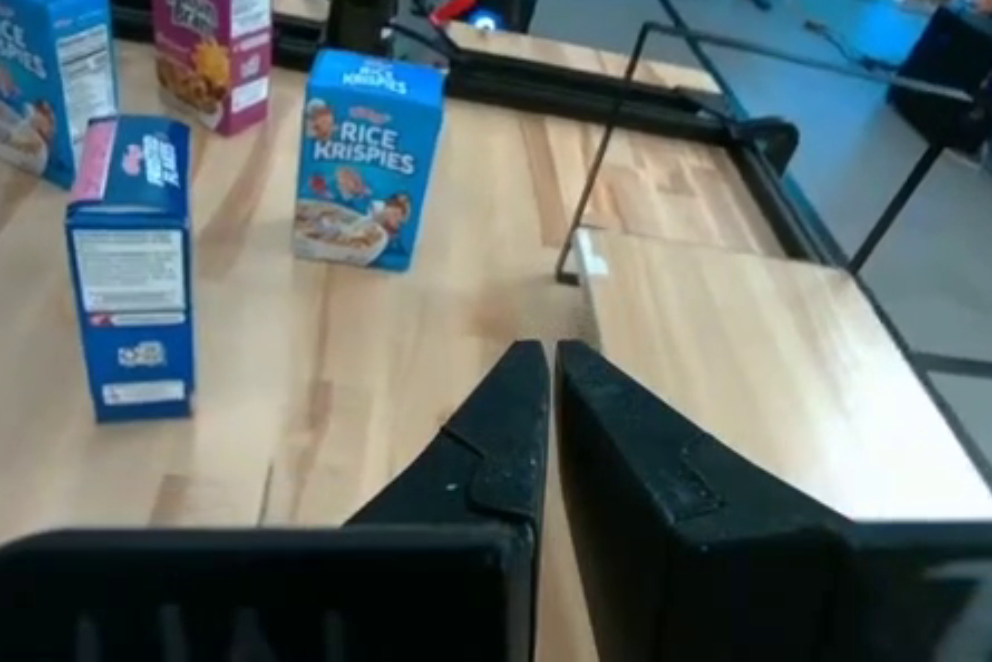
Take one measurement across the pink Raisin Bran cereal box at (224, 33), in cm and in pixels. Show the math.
Actual size: about 8.4 cm
Endpoints: (154, 33), (270, 33)
Size in the image = 270 - 154 = 116 px
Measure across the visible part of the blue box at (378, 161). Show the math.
Actual size: about 7.0 cm
Endpoints: (302, 151), (428, 169)
Size in the image = sqrt((428 - 302)^2 + (169 - 151)^2) = 127 px
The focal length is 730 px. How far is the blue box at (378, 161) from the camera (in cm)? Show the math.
Distance = focal length * actual size / size in the image = 730 * 7.0 / 127 = 40.2 cm
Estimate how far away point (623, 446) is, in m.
0.072
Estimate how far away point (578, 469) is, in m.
0.088
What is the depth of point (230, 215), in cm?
46.4
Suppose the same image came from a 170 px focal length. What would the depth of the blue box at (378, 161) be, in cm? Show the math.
Distance = focal length * actual size / size in the image = 170 * 7.0 / 127 = 9.4 cm
